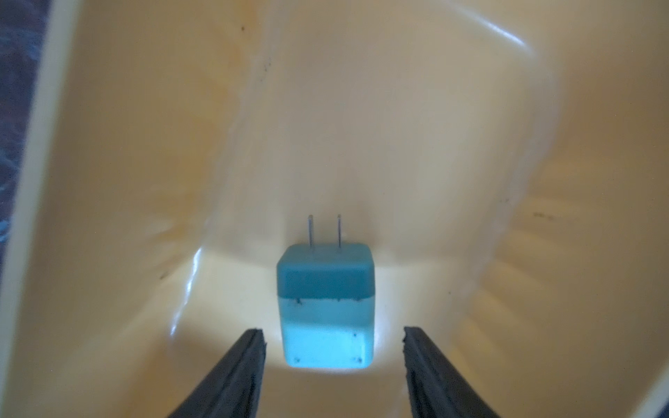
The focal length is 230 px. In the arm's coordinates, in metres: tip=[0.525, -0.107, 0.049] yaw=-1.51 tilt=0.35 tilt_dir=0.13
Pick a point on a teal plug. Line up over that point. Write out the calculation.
Teal plug: pixel (326, 289)
Going straight down, the gripper lands at: (333, 336)
Gap right in the picture ≈ -0.003 m
Gap up in the picture ≈ 0.019 m
Picture right, in the arm's axes = (cos(yaw), sin(yaw)) = (cos(-1.51), sin(-1.51)) = (0.061, -0.998)
Picture up, in the arm's axes = (-sin(yaw), cos(yaw)) = (0.998, 0.061)
Move = gap right × picture right + gap up × picture up = -0.003 × (0.061, -0.998) + 0.019 × (0.998, 0.061) = (0.019, 0.004) m
Goal = tip + move = (0.525, -0.107) + (0.019, 0.004) = (0.544, -0.103) m
Distance to move = √(0.019² + 0.004²) = 0.019 m
Lined up before the move (within 0.02 m)? 0.019 < 0.02, so yes
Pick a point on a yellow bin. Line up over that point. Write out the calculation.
Yellow bin: pixel (361, 108)
Going straight down, the gripper lands at: (333, 336)
Gap right in the picture ≈ 0.013 m
Gap up in the picture ≈ 0.090 m
Picture right, in the arm's axes = (cos(yaw), sin(yaw)) = (cos(-1.51), sin(-1.51)) = (0.061, -0.998)
Picture up, in the arm's axes = (-sin(yaw), cos(yaw)) = (0.998, 0.061)
Move = gap right × picture right + gap up × picture up = 0.013 × (0.061, -0.998) + 0.090 × (0.998, 0.061) = (0.091, -0.007) m
Goal = tip + move = (0.525, -0.107) + (0.091, -0.007) = (0.616, -0.114) m
Distance to move = √(0.091² + (-0.007)²) = 0.091 m
Lined up before the move (within 0.02 m)? 0.091 ≥ 0.02, so no
